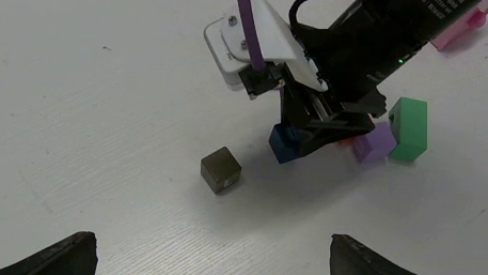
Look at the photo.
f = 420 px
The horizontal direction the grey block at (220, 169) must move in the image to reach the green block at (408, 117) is right.
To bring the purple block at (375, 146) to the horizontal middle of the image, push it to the left.
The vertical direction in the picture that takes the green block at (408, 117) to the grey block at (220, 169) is down.
